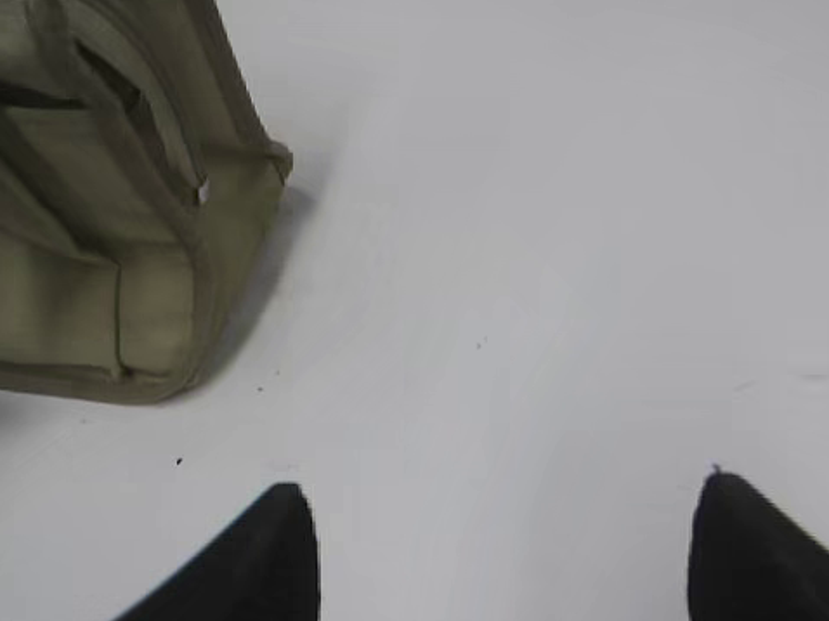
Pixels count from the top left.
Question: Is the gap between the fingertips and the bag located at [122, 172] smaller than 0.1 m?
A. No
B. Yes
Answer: A.

